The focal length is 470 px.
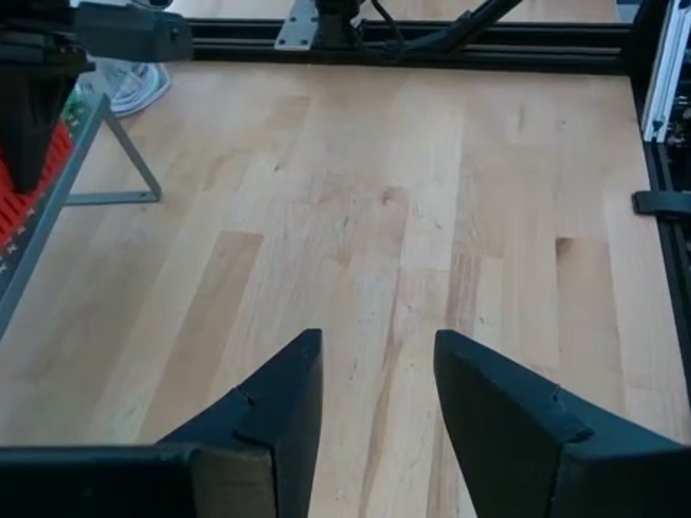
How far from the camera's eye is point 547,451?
0.198 feet

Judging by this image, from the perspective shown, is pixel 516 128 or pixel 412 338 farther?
pixel 516 128

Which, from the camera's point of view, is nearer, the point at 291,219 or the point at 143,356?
the point at 143,356

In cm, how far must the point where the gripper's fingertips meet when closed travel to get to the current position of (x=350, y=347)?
29.3

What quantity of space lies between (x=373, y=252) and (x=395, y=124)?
181 mm

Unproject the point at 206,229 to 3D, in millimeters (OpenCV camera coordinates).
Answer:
(-146, -31, 485)

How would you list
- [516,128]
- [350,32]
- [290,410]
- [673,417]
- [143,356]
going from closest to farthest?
[290,410], [673,417], [143,356], [516,128], [350,32]

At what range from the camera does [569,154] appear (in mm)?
495

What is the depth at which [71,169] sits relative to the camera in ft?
1.196

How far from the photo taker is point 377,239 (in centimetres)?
45.8

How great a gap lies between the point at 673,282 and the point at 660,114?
199 millimetres

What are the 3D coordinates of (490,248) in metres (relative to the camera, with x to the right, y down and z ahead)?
(0.136, -0.010, 0.441)

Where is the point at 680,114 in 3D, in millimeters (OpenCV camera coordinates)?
(418, -181, 585)

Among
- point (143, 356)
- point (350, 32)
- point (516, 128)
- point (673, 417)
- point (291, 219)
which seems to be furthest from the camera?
point (350, 32)

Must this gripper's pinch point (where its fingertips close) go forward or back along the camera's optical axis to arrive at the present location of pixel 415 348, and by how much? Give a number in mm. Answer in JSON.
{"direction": "forward", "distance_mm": 282}

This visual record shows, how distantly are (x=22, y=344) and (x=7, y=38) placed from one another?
321mm

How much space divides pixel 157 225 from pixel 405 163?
274 millimetres

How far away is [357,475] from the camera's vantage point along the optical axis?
34.1 centimetres

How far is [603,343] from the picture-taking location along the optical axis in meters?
0.380

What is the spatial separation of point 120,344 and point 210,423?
40.7 cm

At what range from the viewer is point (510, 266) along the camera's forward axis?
1.400ft

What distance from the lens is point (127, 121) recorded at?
596 mm

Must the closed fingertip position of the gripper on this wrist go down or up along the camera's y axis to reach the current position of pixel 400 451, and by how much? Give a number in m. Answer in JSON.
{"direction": "down", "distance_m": 0.124}

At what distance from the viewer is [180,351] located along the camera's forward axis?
41.1 centimetres

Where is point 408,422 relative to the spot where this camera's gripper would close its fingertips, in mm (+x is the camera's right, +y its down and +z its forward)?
(40, 106, 249)

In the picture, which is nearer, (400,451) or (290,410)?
(290,410)

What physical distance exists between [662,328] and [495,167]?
0.216 metres
